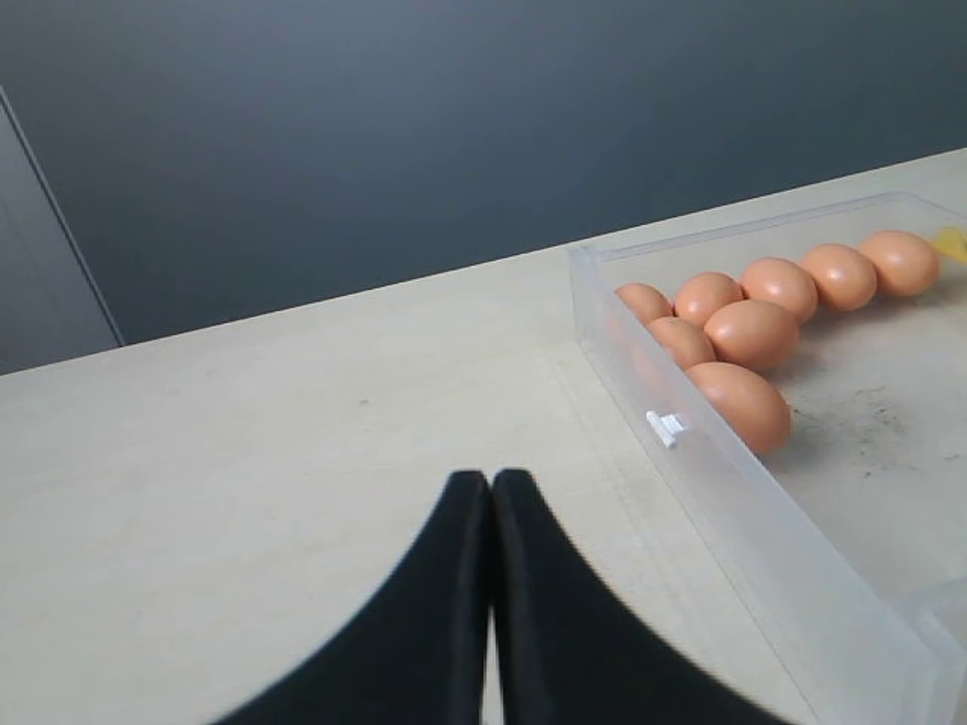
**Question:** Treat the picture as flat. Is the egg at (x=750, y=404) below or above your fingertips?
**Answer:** In the picture, the egg at (x=750, y=404) is above the fingertips.

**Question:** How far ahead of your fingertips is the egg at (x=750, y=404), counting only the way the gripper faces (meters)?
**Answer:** About 0.219 meters along the axis.

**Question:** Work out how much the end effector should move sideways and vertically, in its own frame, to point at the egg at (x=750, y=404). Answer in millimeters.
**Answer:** It's 126 millimeters right and 86 millimeters down.

